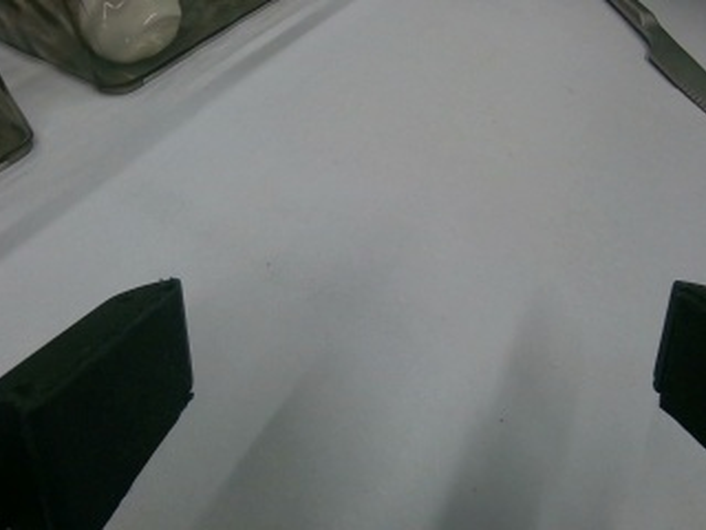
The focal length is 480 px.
### what's the gap in depth from the spot at pixel (x=193, y=458) to the spot at pixel (x=45, y=310)
Give it in inches.
About 0.9 inches

### Between the spot at pixel (x=186, y=25) and the spot at pixel (x=358, y=250), what's closest to the camera?
The spot at pixel (x=358, y=250)

### What's the camera-distance offset of the spot at pixel (x=243, y=107) beyond the spot at pixel (x=177, y=469) in inches?
About 3.2 inches

